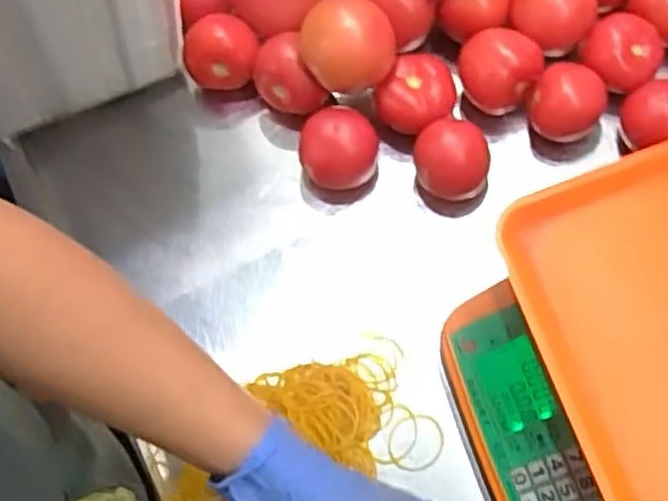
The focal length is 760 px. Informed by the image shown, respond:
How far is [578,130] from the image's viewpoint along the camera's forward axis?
23.63 inches

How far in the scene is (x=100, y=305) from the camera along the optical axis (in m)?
0.38

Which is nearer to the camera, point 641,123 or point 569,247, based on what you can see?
point 569,247

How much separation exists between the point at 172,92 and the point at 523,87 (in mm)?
302

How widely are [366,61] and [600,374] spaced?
0.932 ft

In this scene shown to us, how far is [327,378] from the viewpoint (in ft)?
1.86

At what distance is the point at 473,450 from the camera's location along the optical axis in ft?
1.73

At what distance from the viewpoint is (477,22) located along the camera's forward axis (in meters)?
0.61

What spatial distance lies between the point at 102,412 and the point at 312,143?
28.1 centimetres

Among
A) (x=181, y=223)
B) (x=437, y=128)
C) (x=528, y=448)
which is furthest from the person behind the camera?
(x=181, y=223)

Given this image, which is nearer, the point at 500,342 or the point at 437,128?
the point at 500,342

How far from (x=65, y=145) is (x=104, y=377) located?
360 mm

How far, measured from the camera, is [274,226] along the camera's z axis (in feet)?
2.10

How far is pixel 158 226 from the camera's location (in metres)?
0.63

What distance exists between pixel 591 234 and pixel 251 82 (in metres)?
0.31

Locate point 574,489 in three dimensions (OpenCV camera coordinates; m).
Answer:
(0.153, 0.151, 0.472)

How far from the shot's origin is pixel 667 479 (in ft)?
1.54

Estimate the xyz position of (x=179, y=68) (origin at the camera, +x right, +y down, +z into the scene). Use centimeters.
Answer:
(-12.8, -15.4, 66.4)

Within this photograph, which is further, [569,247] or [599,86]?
[599,86]

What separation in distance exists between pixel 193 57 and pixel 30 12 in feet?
0.49

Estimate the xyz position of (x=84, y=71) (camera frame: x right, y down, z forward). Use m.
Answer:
(-0.185, -0.135, 0.600)

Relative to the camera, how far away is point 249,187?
64.1 cm

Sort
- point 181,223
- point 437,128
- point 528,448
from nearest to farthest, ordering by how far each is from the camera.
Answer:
1. point 528,448
2. point 437,128
3. point 181,223
